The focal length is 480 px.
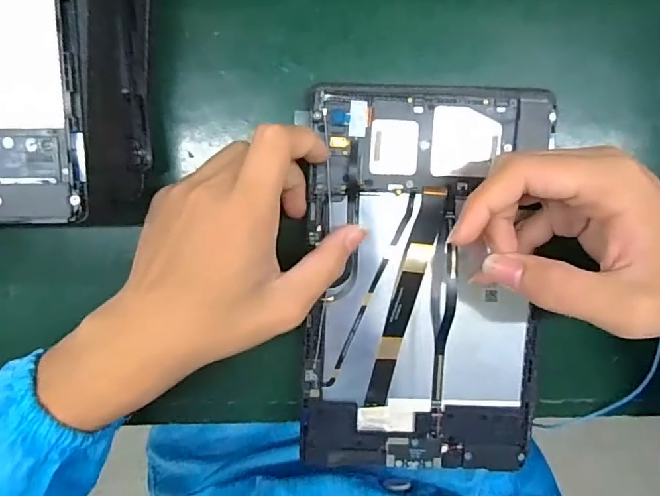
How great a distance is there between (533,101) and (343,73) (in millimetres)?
118

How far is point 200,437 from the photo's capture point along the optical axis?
47.9 centimetres

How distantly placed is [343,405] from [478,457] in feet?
0.32

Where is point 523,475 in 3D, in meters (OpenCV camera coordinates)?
(0.200, 0.235, 0.491)

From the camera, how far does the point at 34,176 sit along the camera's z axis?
226mm

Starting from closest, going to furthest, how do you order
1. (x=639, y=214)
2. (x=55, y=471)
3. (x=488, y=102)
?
(x=639, y=214), (x=55, y=471), (x=488, y=102)

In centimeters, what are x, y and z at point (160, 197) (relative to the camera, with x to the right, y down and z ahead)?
(-9.5, -2.8, 26.6)

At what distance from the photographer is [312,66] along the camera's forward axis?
30.3cm

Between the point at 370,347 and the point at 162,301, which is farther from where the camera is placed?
the point at 370,347

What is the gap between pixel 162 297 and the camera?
245 millimetres

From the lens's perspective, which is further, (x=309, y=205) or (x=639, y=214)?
(x=309, y=205)

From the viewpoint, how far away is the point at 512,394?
0.32 m

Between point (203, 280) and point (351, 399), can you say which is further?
point (351, 399)

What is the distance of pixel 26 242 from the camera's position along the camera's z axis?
0.32 metres

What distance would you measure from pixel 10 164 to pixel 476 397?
299mm

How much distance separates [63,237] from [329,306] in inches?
7.14

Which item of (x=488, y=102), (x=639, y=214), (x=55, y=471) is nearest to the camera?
(x=639, y=214)

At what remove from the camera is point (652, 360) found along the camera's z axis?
0.32 meters

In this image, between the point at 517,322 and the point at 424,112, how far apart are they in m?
0.15

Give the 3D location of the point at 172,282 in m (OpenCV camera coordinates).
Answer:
(-0.081, 0.018, 0.244)

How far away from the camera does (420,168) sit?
297 mm

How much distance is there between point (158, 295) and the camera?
9.67 inches

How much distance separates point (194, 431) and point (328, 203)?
30.9 centimetres
